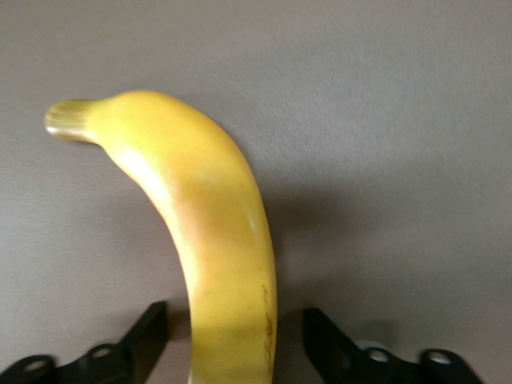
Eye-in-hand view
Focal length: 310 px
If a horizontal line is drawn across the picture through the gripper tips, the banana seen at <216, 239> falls above it.
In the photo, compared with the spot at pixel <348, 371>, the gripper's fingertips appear higher.
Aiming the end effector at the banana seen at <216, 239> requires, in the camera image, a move up.
